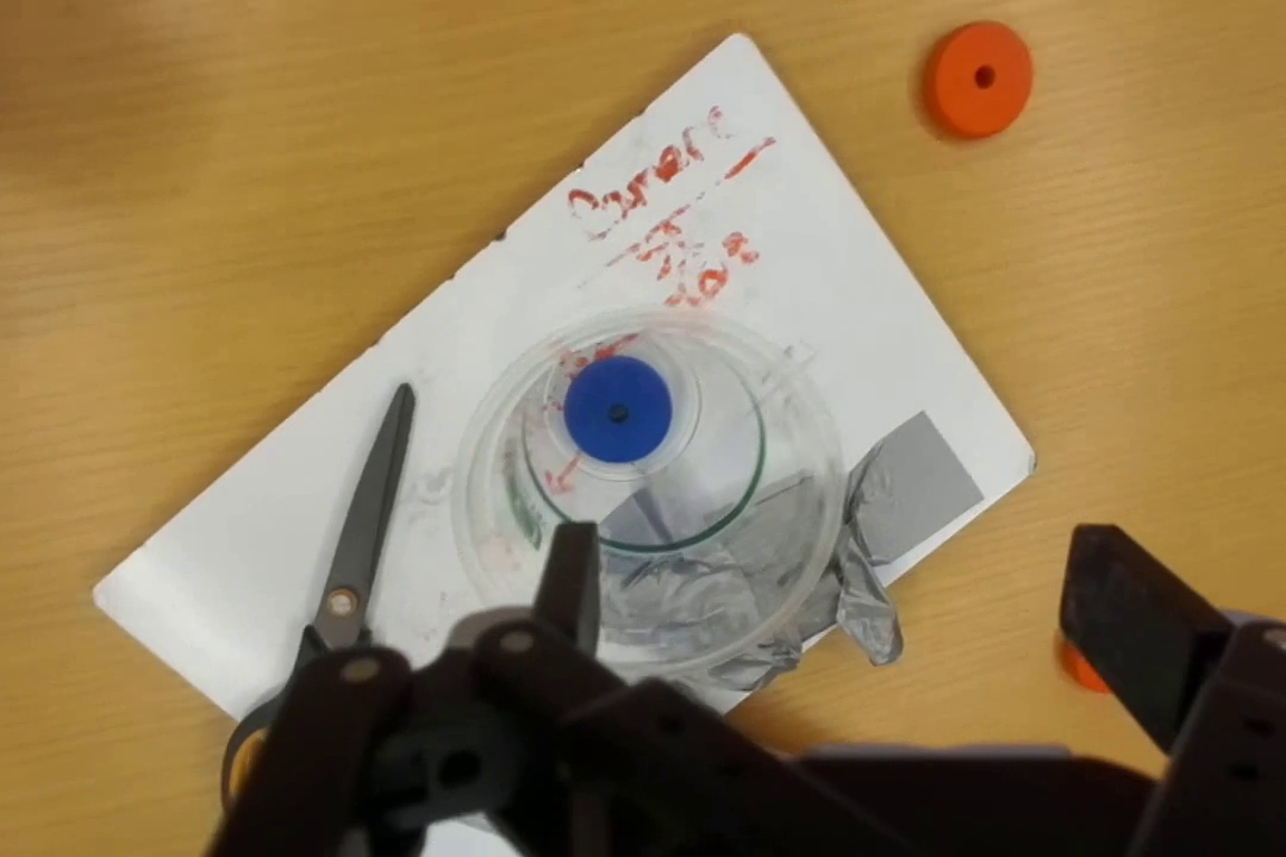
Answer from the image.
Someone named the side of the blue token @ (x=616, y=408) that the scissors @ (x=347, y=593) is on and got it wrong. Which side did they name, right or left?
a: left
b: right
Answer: b
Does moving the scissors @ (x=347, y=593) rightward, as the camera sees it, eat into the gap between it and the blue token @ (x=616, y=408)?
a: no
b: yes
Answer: b
